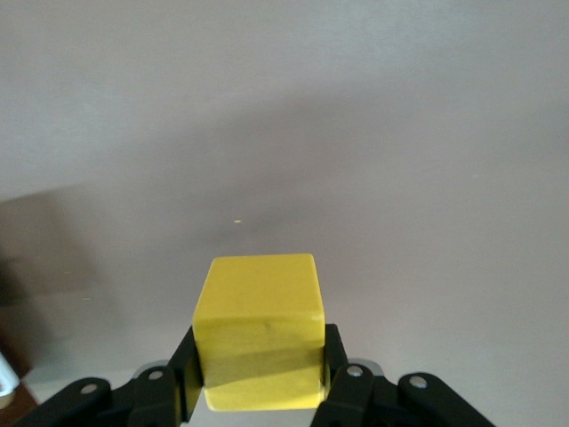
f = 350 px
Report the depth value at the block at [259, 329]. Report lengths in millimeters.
125 mm
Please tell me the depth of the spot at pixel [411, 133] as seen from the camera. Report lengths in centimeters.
41.1 cm
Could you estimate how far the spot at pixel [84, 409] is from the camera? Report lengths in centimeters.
9.7 cm
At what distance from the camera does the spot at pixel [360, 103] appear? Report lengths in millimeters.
405 mm
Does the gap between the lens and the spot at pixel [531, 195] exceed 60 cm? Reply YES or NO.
NO
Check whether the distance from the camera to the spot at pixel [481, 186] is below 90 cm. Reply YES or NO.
YES
